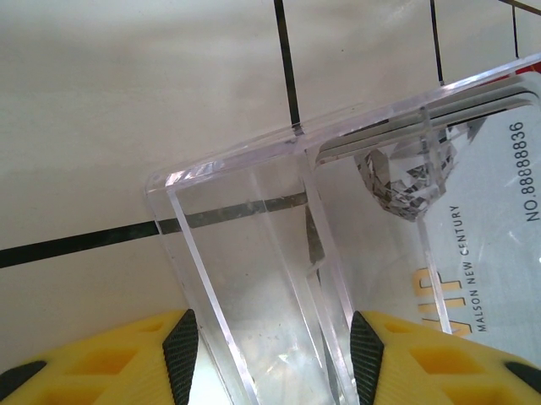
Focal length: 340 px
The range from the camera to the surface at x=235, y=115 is 10.6 centimetres.
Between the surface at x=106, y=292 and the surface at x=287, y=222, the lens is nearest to the surface at x=106, y=292.
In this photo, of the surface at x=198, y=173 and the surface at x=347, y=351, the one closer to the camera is the surface at x=198, y=173.
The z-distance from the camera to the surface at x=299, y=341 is 11.9 centimetres.
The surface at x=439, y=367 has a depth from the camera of 7.0 centimetres.
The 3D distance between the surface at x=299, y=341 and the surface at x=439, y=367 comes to 5.6 centimetres.
